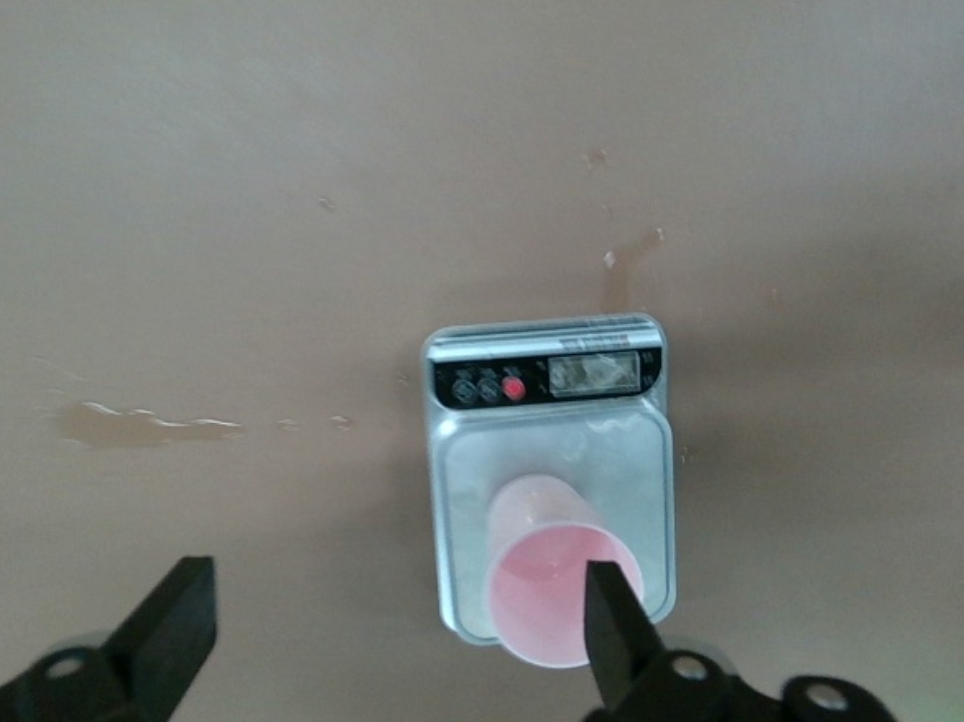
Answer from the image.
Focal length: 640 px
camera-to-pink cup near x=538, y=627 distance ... 322 mm
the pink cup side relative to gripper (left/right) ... right
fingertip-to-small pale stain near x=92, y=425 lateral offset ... left by 208 mm
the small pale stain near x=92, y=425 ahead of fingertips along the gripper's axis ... 230 mm
